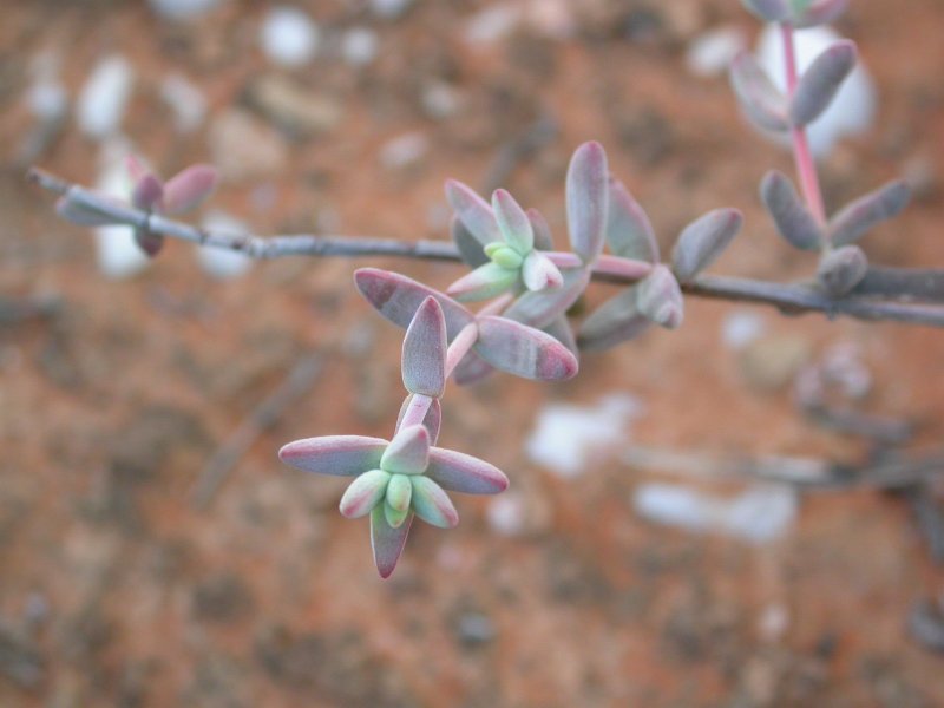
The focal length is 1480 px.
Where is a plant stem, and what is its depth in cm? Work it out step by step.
Position in the image: (801, 136)
Edge pixels: (782, 23), (820, 223)
Size in pixels = √((820 - 782)² + (223 - 23)²) = 204 px
Real size ≈ 2.1 cm
Distance = focal length × real size / size in pixels = 1480 × 2.1 / 204 = 15.2 cm
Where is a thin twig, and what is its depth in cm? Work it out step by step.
Position in the image: (254, 428)
Edge pixels: (192, 503), (319, 354)
Size in pixels = √((319 - 192)² + (503 - 354)²) = 196 px
Real size ≈ 3.2 cm
Distance = focal length × real size / size in pixels = 1480 × 3.2 / 196 = 24.2 cm
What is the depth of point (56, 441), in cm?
24.1
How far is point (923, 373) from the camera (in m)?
0.23
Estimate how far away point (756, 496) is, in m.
0.23
